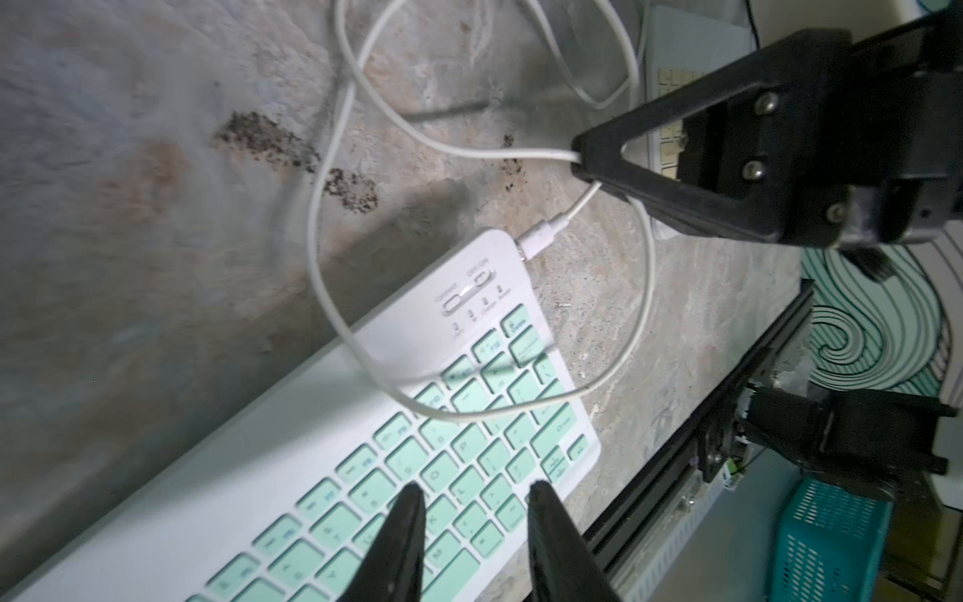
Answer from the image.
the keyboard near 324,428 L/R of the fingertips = left
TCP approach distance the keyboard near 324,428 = 35 mm
